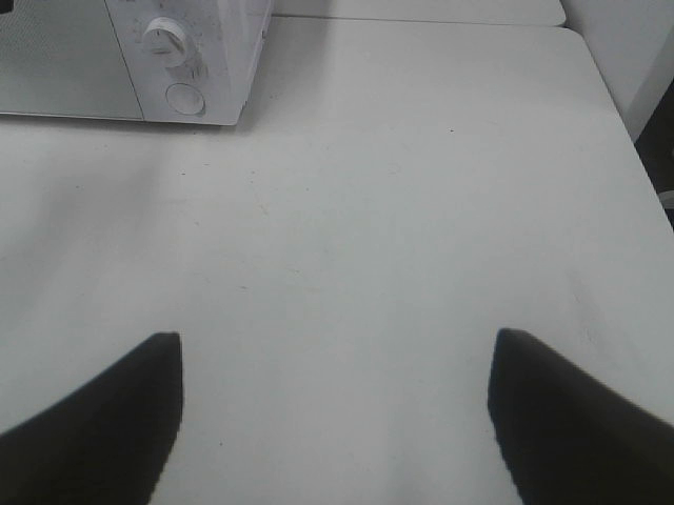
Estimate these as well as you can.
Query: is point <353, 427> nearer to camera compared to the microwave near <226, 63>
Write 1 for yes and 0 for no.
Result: 1
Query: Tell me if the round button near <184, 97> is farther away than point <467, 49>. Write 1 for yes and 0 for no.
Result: 0
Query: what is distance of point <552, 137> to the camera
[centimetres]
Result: 54.7
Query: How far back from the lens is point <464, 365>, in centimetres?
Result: 38.0
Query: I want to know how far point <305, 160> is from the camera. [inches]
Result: 20.3
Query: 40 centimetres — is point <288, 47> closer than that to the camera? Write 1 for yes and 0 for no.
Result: 0
